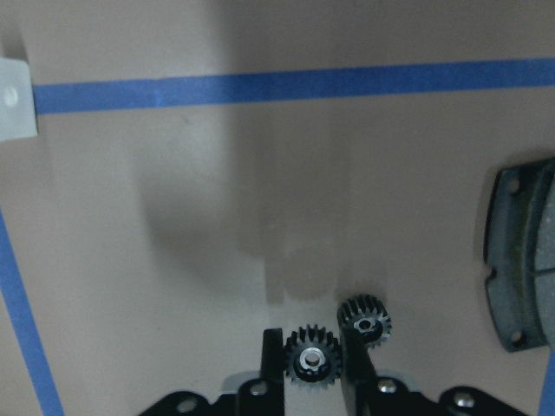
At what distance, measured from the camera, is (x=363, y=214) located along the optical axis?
164 mm

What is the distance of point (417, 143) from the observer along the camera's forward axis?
155mm

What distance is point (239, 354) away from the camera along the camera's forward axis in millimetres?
185

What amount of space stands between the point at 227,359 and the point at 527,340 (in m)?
0.138

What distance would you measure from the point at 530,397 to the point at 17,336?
24.6 centimetres

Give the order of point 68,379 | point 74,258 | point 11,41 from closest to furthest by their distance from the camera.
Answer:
point 11,41 → point 74,258 → point 68,379

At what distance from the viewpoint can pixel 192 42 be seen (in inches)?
5.50

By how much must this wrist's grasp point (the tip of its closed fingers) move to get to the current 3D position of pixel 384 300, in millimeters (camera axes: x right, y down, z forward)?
(34, -17, 18)

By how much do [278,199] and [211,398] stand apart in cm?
7.9

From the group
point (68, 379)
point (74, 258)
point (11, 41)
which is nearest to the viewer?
point (11, 41)

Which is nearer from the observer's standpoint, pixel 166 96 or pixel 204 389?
pixel 166 96

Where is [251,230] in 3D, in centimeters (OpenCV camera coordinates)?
(-1.2, 0.8, 16.4)

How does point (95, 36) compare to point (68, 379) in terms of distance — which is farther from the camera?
point (68, 379)

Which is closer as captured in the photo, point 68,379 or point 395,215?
point 395,215

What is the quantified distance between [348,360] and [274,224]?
60 mm

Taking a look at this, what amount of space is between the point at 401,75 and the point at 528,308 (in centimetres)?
11.5

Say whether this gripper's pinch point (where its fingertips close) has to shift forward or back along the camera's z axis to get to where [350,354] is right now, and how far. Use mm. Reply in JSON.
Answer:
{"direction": "back", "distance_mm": 25}

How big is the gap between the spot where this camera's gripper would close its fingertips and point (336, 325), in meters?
0.026

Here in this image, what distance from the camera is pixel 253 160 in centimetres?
15.5

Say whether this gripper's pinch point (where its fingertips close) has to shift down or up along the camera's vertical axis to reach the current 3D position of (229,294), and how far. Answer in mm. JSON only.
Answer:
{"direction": "up", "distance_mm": 21}

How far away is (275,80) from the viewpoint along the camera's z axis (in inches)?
5.71

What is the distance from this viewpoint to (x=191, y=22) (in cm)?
13.7

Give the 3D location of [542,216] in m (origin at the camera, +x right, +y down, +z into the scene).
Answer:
(0.103, 0.003, 0.158)

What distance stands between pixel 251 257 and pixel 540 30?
13.7 centimetres

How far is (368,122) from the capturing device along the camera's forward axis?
15.2cm

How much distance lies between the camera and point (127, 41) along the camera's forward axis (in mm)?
138

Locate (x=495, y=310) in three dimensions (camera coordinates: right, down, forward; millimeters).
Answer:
(96, 45, 178)
